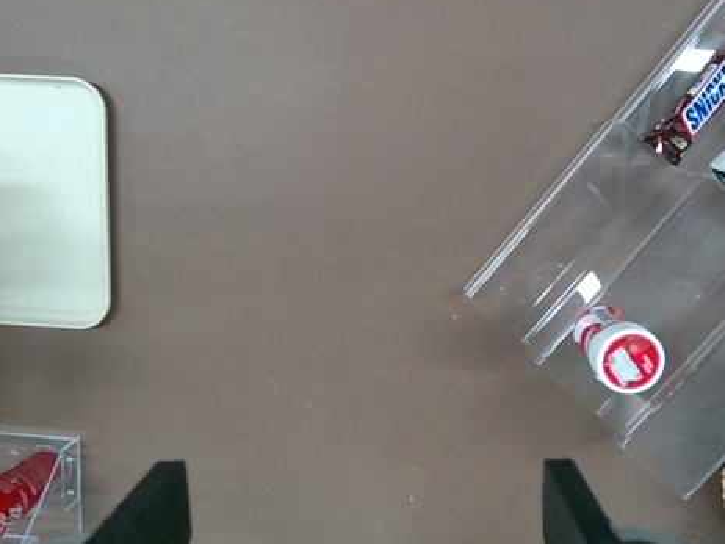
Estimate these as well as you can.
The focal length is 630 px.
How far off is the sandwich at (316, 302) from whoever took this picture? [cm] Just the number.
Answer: not found
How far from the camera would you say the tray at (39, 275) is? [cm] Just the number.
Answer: 67.3
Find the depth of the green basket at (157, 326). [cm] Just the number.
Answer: no green basket in this image
